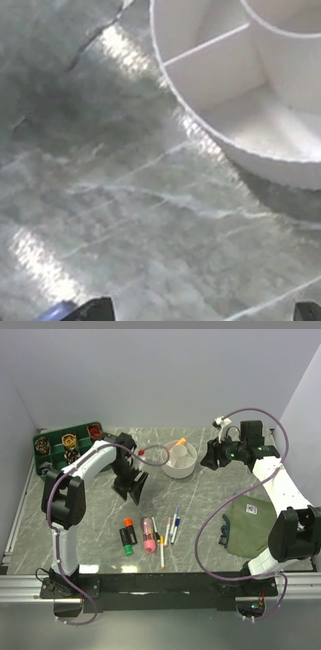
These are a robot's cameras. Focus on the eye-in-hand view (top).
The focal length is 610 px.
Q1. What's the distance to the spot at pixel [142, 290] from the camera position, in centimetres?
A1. The spot at pixel [142, 290] appears at a camera distance of 35.6 centimetres.

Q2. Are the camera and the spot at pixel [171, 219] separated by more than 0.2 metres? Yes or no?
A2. Yes.

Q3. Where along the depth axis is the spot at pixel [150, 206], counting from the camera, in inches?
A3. The range from the camera to the spot at pixel [150, 206] is 14.5 inches.

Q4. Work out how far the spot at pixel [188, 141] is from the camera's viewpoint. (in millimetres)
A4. The distance between the lens and the spot at pixel [188, 141] is 370 millimetres.

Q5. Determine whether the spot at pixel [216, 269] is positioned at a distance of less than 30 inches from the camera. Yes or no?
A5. Yes.

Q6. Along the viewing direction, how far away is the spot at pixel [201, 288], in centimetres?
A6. The range from the camera to the spot at pixel [201, 288] is 34.6 centimetres.

